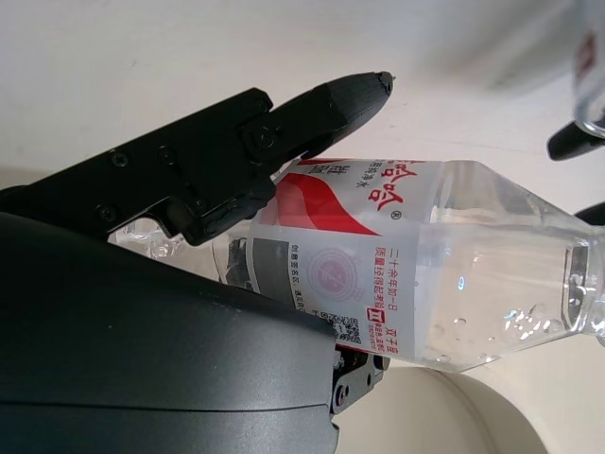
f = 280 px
> So is the spot at pixel <223, 165> further from the camera than 10 cm, would you say?
No
> Roughly how far is the spot at pixel <164, 340> from the spot at pixel <223, 165> in the actual scene? (in centimeters)
4.5 cm
> How far into the scene is the spot at pixel <28, 206>, counting from the camera? (in centimeters)
5.7 cm
> How long would a straight line from the spot at pixel <232, 154> to the spot at pixel <161, 375> be? (in centimeters)
5.4 cm
> what depth is the spot at pixel <158, 181> at
(in centimeters)
6.9 cm
> Distance from the spot at pixel <65, 196> to the spot at pixel <28, 206>? (in centimeters)
0.7 cm
> Going by depth from the camera, is the spot at pixel <232, 154> the nearer one relative to the spot at pixel <161, 375>?
No
> distance camera the spot at pixel <65, 196>
(in centimeters)
6.1 cm
